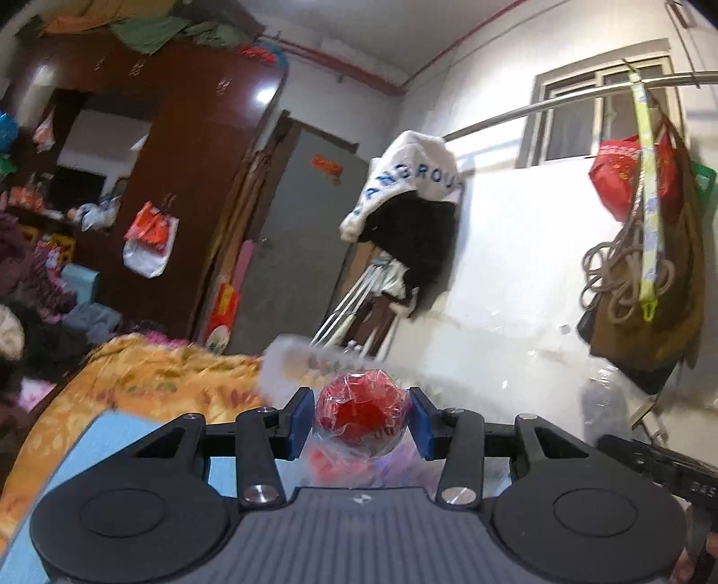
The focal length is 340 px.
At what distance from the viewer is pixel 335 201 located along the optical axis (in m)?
2.712

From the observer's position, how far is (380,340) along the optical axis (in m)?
1.784

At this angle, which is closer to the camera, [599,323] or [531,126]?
[599,323]

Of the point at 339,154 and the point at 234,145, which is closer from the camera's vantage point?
the point at 234,145

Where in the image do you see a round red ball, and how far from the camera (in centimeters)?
(362, 418), 12.8 centimeters

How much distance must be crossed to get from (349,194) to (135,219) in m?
1.756

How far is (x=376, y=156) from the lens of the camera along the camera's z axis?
9.455ft

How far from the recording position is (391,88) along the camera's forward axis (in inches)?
106.45

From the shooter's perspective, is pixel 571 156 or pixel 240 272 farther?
pixel 240 272

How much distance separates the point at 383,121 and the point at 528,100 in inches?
78.61

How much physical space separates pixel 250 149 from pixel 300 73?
1.096m

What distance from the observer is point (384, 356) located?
176.6cm

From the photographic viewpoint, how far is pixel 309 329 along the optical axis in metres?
2.835

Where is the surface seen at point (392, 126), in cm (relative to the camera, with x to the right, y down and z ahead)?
(32.0, -185.9, 283.9)

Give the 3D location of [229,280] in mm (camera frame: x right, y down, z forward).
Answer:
(-1042, -309, 2528)

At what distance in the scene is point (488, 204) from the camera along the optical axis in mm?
1310

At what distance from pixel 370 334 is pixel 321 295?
1.134 m

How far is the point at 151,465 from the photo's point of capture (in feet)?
0.204
